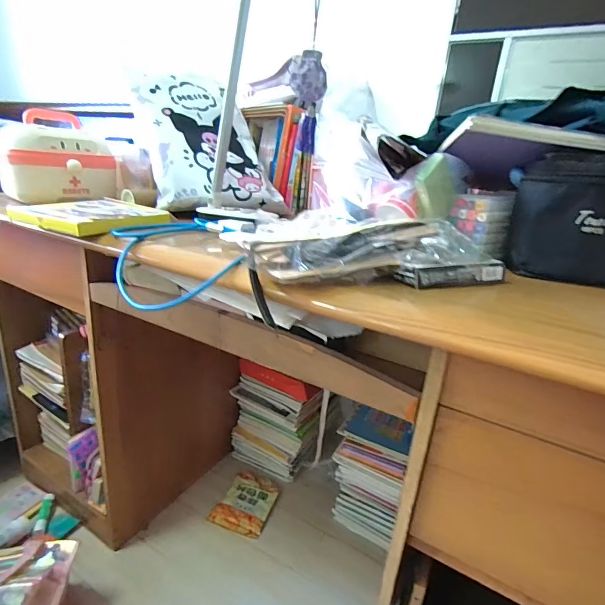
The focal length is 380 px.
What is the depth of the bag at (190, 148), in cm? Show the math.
Endpoints: (133, 76), (288, 212)
True size ≈ 47.0 cm
Apparent size = √((288 − 133)² + (212 − 76)²) = 206 px
Distance from the camera = focal length × true size ÷ apparent size = 380 × 47.0 ÷ 206 = 86.7 cm
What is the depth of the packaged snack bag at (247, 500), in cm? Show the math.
Endpoints: (258, 474), (231, 531)
True size ≈ 17.1 cm
Apparent size = √((258 − 231)² + (531 − 474)²) = 63 px
Distance from the camera = focal length × true size ÷ apparent size = 380 × 17.1 ÷ 63 = 103.1 cm
